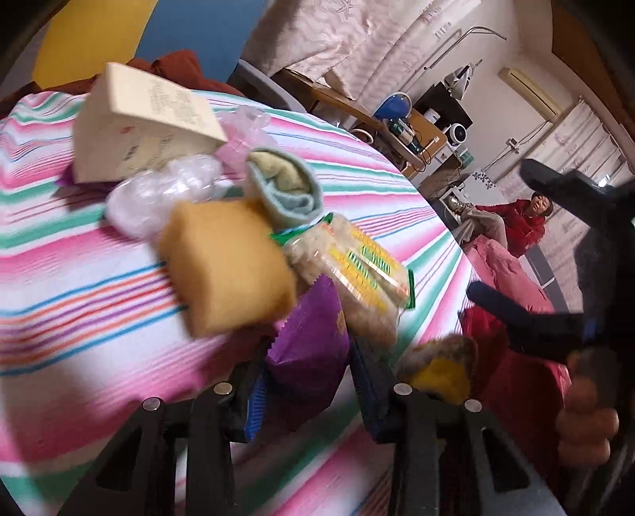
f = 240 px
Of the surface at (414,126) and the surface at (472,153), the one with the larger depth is the surface at (472,153).
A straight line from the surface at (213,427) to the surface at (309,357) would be 4.5cm long.
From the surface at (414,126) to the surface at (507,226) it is 111.1cm.
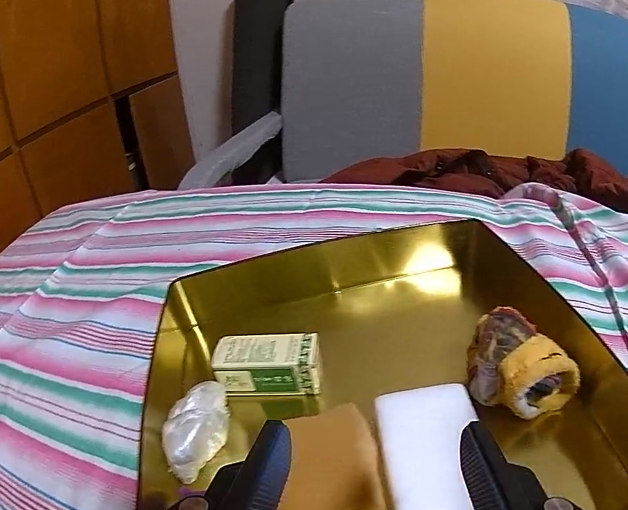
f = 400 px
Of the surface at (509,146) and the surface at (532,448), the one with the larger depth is the surface at (509,146).
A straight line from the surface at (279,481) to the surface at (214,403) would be 14.8cm long.
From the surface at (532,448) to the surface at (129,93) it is 134.7cm.
